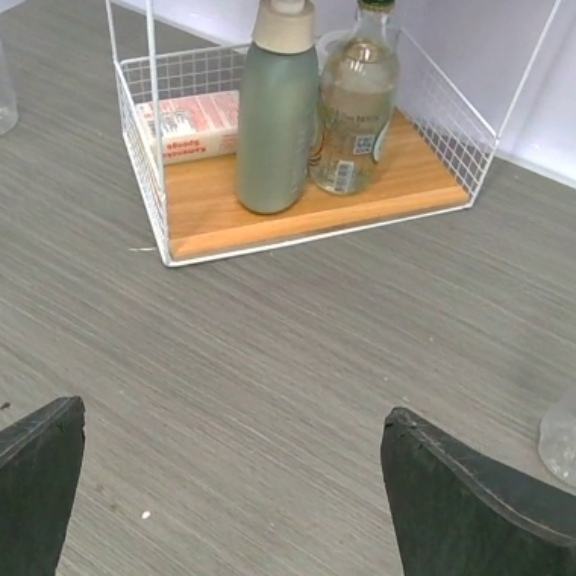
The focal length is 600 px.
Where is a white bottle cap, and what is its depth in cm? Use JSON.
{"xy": [287, 14], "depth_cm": 41.7}
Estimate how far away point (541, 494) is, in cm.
8.9
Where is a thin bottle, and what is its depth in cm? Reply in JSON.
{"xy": [361, 73], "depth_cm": 46.6}
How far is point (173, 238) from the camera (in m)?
0.52
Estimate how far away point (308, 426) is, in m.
0.43
